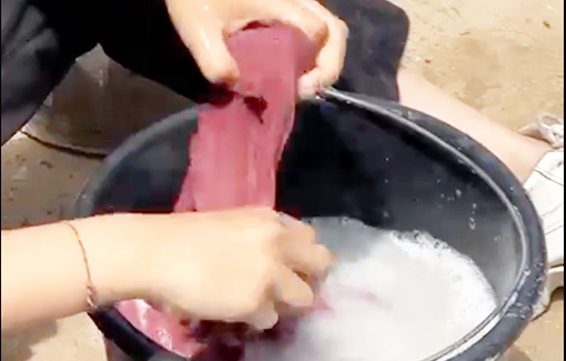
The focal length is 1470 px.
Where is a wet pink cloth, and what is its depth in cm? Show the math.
Pixel: (234, 154)
Edge pixels: (164, 344), (281, 24)
Size in pixels = sqrt((281 - 164)^2 + (344 - 24)^2) = 341 px
Physical size: about 24.0 cm
Depth = focal length * physical size / size in pixels = 1470 * 24.0 / 341 = 103.5 cm
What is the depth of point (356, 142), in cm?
119.1
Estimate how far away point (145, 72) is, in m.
1.246
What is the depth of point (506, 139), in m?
1.363
